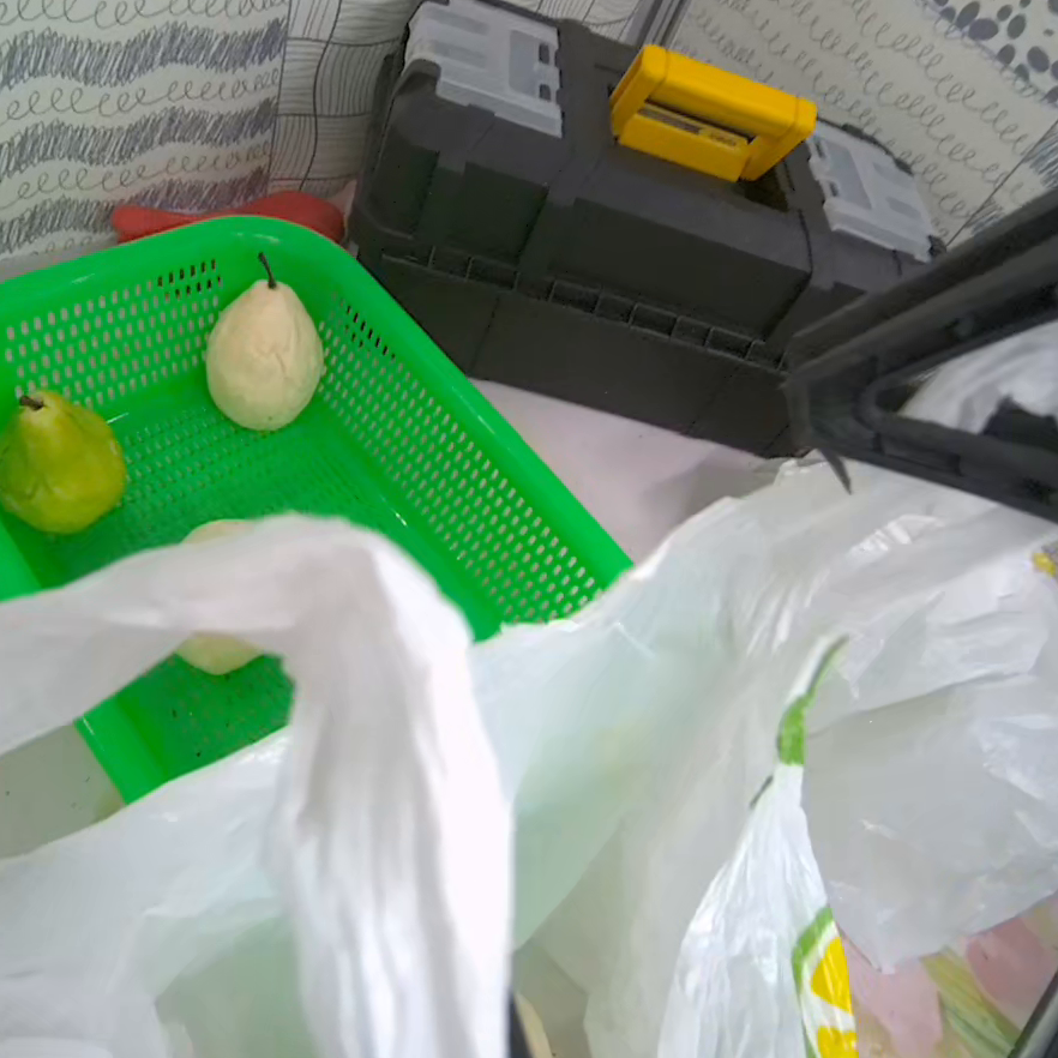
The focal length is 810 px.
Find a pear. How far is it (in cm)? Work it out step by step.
Pixel: (53, 467)
Opposite edges: (26, 523), (92, 411)
Size in pixels = sqrt((92 - 26)^2 + (523 - 411)^2) = 130 px
Physical size: about 6.4 cm
Depth = focal length * physical size / size in pixels = 810 * 6.4 / 130 = 39.9 cm
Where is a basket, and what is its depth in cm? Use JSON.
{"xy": [397, 456], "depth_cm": 51.8}
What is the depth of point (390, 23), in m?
0.61
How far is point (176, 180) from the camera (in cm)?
60.3
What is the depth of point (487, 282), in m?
0.53
